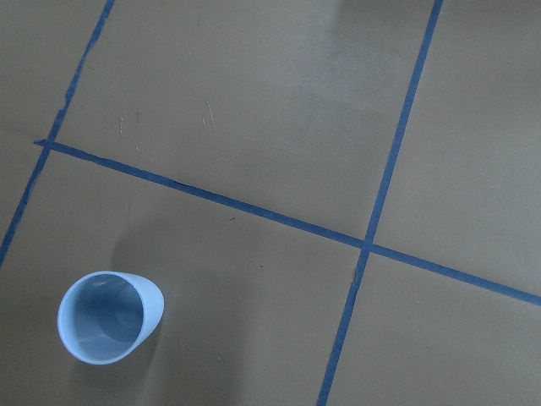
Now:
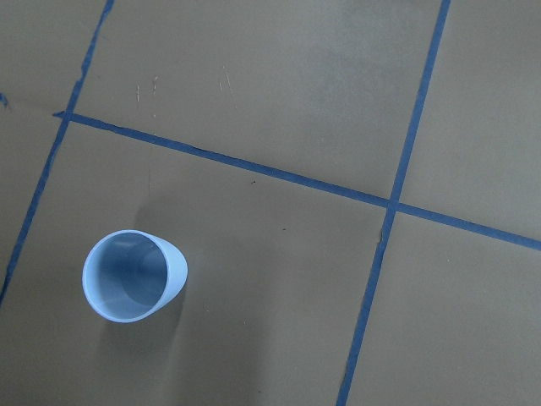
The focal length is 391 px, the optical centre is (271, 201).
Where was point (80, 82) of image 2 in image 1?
[63, 111]
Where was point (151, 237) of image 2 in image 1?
[128, 277]
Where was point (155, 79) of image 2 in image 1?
[139, 111]
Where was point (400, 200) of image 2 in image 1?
[374, 242]
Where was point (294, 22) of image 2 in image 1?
[278, 63]
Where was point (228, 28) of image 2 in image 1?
[214, 65]
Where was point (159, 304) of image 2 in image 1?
[134, 346]
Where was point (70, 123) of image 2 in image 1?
[51, 151]
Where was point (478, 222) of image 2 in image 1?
[446, 265]
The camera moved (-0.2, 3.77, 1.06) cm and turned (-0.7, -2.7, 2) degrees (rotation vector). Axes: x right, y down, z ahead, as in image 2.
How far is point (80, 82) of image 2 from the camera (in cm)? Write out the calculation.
In image 1: (63, 111)
Lens distortion: small
Corrected for the turn = (63, 111) rotated by (0.7, 2.7, -2) degrees = (83, 115)
Disparity in y = 115 - 82 = 33 px
Pixels from centre = 115 - 201 = -86 px
Depth = (focal length * move down - pixels from centre * move ahead) / disparity = (391 * 3.77 - (-86) * 1.06) / 33 = (1474.07 - (-91.16)) / 33 = 1565.23 / 33 = 47.4 cm
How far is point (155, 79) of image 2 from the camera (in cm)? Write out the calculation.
In image 1: (139, 111)
Lens distortion: small
Corrected for the turn = (139, 111) rotated by (0.7, 2.7, -2) degrees = (156, 112)
Disparity in y = 112 - 79 = 33 px
Pixels from centre = 112 - 201 = -89 px
Depth = (focal length * move down - pixels from centre * move ahead) / disparity = (391 * 3.77 - (-89) * 1.06) / 33 = (1474.07 - (-94.34)) / 33 = 1568.41 / 33 = 47.5 cm
